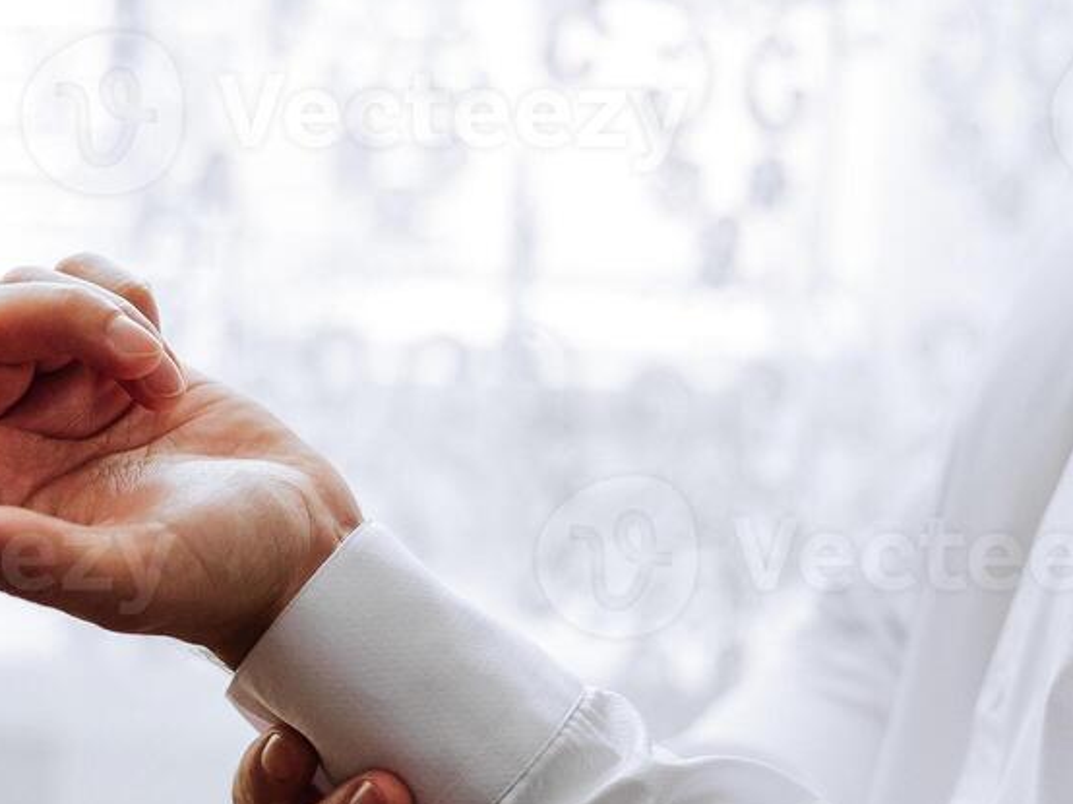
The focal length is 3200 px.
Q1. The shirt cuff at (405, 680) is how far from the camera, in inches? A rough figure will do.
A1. approximately 32 in

